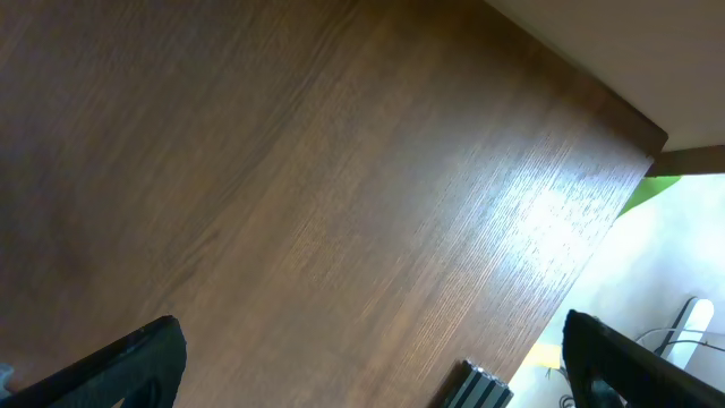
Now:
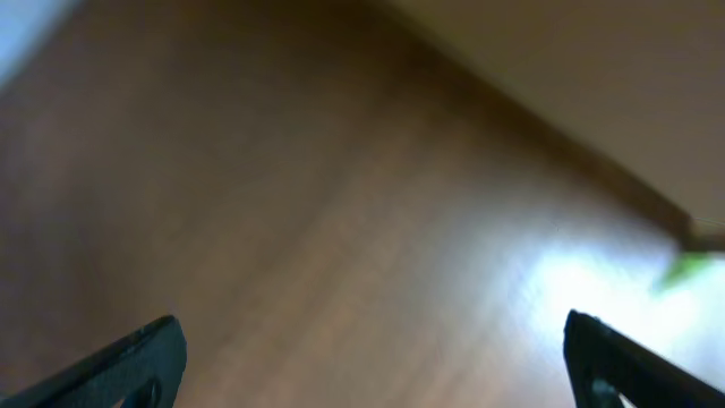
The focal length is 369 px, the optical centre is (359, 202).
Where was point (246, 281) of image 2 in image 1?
[199, 215]
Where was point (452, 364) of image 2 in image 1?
[421, 289]
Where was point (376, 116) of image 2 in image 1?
[334, 24]
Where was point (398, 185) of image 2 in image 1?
[361, 104]
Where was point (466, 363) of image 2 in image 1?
[435, 287]
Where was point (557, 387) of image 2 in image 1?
[524, 305]
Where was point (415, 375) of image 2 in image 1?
[383, 302]
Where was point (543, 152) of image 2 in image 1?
[519, 64]
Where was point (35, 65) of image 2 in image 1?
out of view
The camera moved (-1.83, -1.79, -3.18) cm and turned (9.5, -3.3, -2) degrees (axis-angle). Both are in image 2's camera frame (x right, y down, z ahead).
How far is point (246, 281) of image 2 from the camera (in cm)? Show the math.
Match in image 1: (199, 215)
Lens distortion: small
Corrected for the turn = (199, 215) rotated by (-9.5, 3.3, 2) degrees = (220, 271)
Disparity in x = 220 - 246 = -26 px
Pixels from centre = 220 - 359 = -139 px
Depth = (focal length * move right - pixels from centre * move ahead) / disparity = (369 * (-1.83) - (-139) * (-3.18)) / (-26) = (-675.27 - 442.02) / (-26) = -1117.29 / (-26) = 43.0 cm
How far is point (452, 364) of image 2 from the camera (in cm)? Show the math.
Match in image 1: (421, 289)
Lens distortion: small
Corrected for the turn = (421, 289) rotated by (-9.5, 3.3, 2) degrees = (443, 361)
Disparity in x = 443 - 452 = -9 px, too small to triangulate
Depth by eye ~ 42.7 cm
